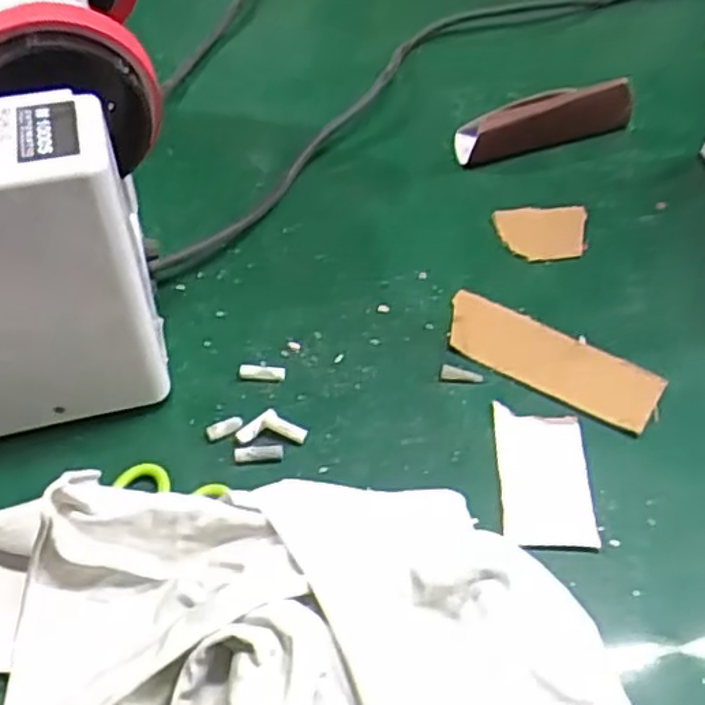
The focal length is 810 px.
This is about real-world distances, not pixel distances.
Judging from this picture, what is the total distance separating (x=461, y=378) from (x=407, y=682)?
160mm

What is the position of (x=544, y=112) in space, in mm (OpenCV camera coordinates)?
(123, -153, 514)

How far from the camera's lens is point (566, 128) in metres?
0.526

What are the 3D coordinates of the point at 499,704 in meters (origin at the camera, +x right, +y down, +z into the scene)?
(0.054, 0.129, 0.297)

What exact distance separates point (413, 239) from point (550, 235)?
0.079m

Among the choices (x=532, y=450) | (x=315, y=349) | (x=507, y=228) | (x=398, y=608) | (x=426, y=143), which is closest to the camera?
(x=398, y=608)

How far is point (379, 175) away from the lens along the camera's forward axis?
1.682 ft

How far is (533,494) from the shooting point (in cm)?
36.7

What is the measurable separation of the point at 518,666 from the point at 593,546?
0.075m

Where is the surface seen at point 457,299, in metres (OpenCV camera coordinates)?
(0.057, -0.029, 0.440)

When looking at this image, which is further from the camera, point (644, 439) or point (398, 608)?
point (644, 439)

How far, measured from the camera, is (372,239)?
48.4 cm

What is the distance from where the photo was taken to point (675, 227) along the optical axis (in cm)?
48.8

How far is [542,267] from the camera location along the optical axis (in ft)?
1.512

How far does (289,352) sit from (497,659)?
0.609 ft

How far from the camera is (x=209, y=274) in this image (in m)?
0.457

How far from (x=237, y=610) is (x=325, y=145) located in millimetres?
328

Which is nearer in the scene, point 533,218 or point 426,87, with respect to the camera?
point 533,218

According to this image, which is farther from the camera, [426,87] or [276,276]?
[426,87]

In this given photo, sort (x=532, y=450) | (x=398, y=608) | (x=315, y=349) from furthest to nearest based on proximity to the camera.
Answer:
(x=315, y=349) → (x=532, y=450) → (x=398, y=608)

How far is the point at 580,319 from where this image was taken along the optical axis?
1.427 feet

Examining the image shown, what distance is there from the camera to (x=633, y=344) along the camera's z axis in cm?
42.4

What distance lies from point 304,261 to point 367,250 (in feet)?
0.125
